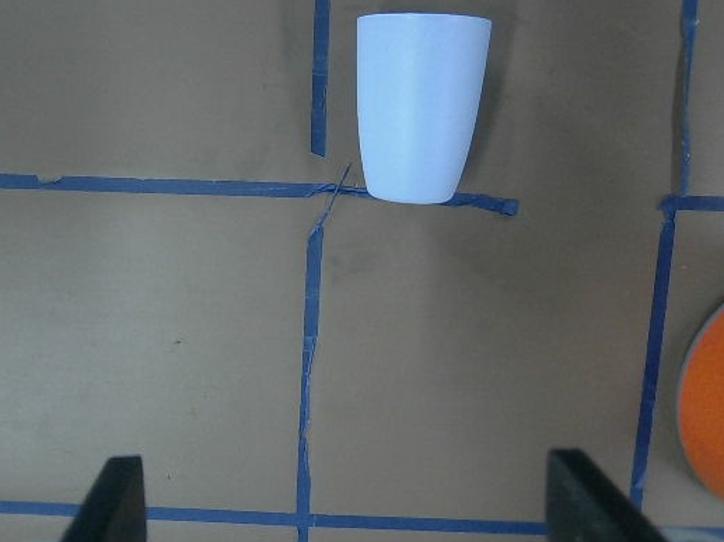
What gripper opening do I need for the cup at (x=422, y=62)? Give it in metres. 0.069
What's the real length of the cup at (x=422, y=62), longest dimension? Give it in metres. 0.106
